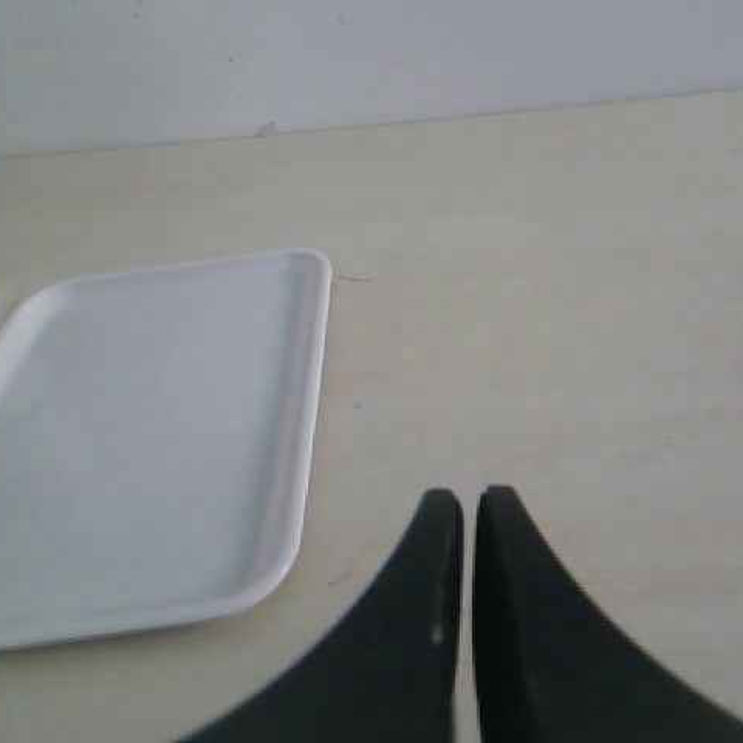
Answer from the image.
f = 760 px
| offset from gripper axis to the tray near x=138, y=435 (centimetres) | left 17, then down 11 |
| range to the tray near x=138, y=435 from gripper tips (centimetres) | 32 |
